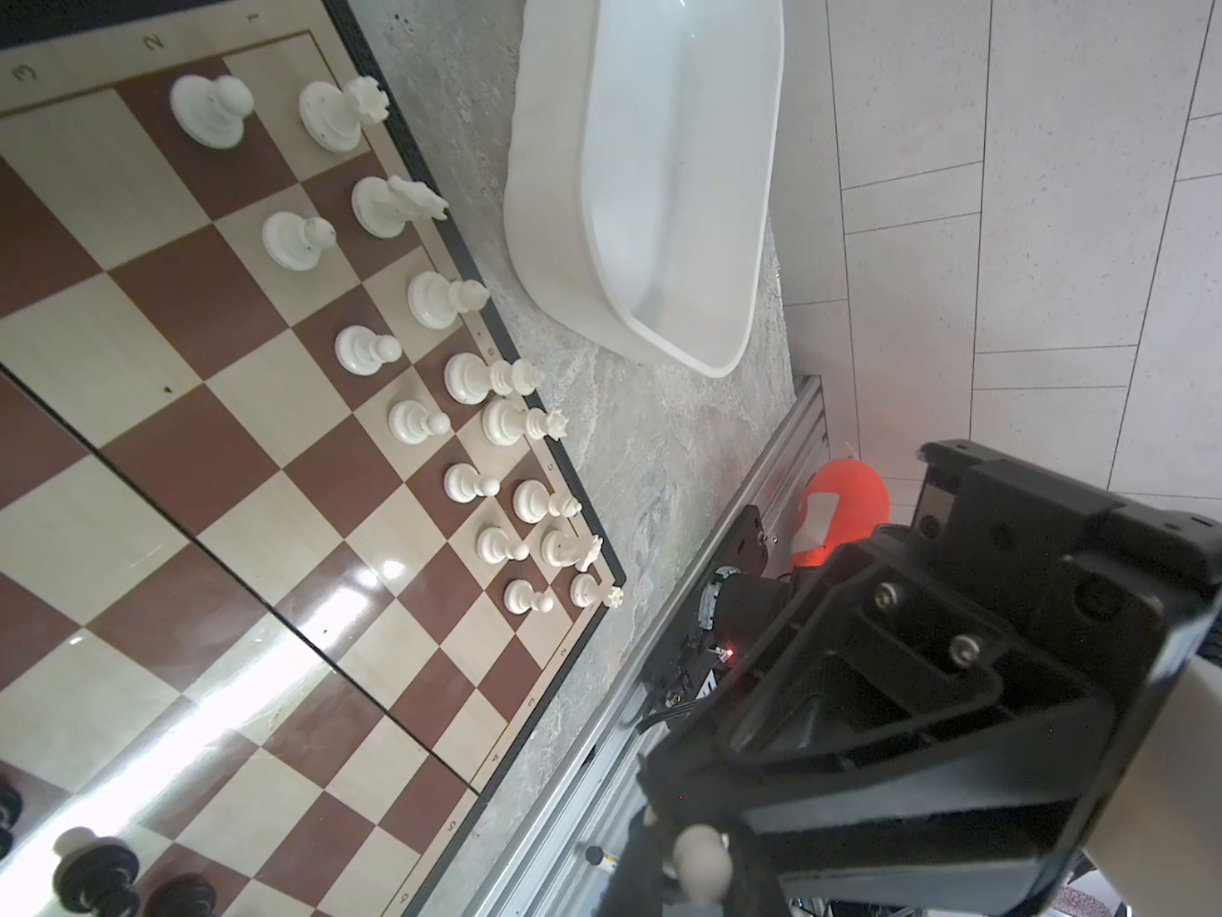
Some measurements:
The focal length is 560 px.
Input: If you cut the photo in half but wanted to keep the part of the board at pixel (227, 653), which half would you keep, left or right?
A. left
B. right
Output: A
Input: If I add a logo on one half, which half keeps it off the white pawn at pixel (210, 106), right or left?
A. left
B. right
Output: B
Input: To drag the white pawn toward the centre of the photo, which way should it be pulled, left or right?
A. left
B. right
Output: B
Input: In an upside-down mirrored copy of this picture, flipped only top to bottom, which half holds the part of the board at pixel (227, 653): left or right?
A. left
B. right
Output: A
